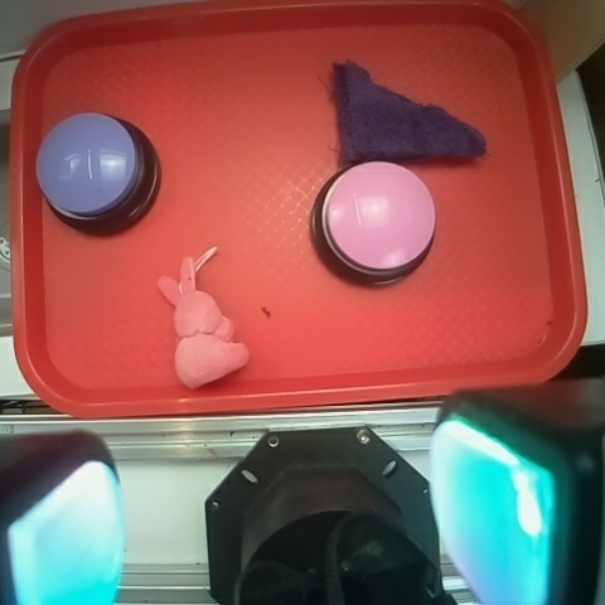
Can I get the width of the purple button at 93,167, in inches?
3.3 in
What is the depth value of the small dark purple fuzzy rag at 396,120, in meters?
0.324 m
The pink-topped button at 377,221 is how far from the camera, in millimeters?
297 mm
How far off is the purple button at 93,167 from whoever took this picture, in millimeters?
302 mm
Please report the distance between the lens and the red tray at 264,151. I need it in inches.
13.1 in
